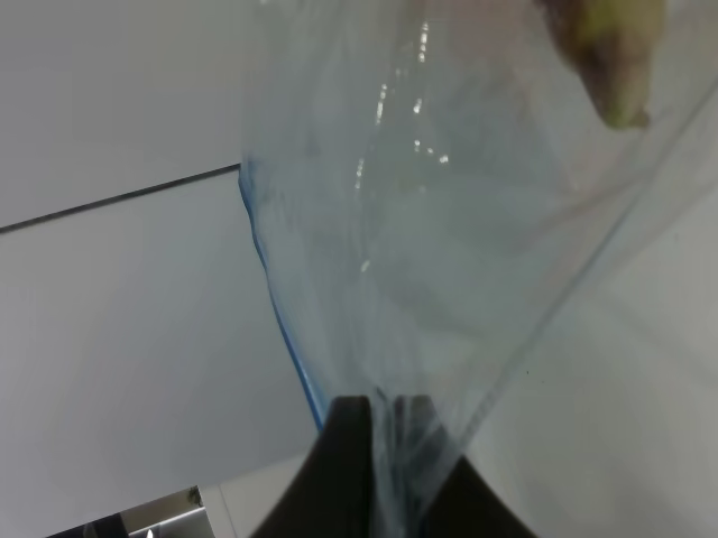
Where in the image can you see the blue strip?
(282,326)

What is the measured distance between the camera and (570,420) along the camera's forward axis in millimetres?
354
